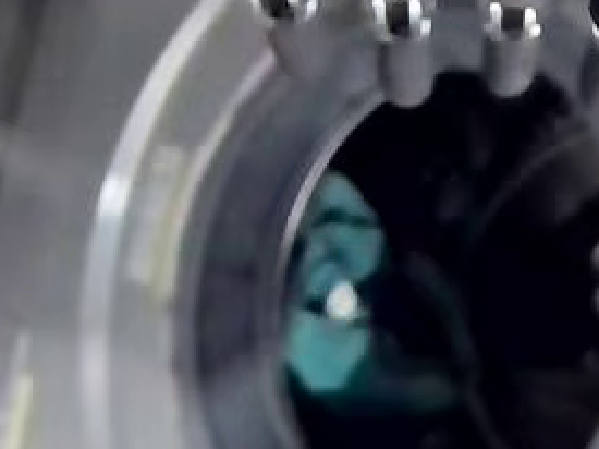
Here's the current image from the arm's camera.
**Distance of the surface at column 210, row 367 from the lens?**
442 millimetres

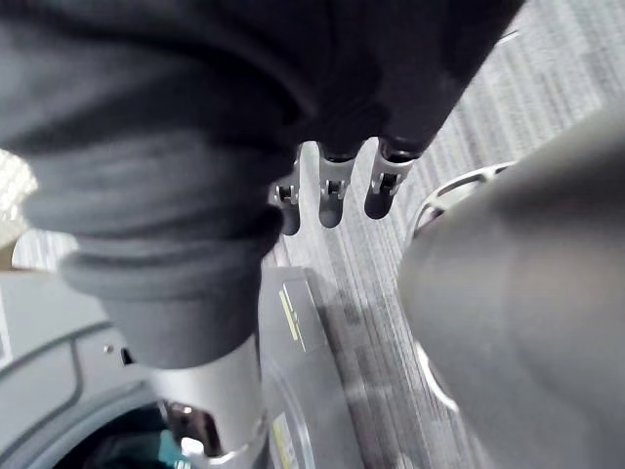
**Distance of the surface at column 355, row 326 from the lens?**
630 millimetres

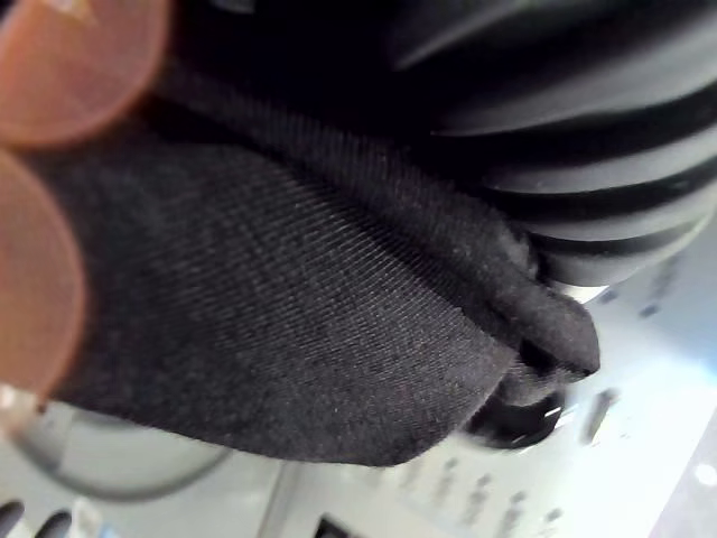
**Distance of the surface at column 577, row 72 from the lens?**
45 millimetres

